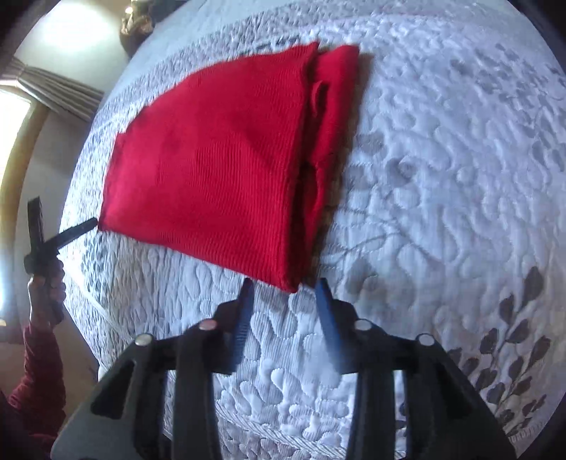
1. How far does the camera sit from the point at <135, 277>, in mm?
about 250 millimeters
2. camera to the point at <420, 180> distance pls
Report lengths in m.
about 0.126 meters
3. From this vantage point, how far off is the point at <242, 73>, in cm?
about 22.7 centimeters
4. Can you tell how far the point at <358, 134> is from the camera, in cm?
about 15.6 centimeters
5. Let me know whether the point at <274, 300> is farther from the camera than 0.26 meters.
no
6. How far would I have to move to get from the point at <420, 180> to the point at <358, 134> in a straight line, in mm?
about 63 millimeters
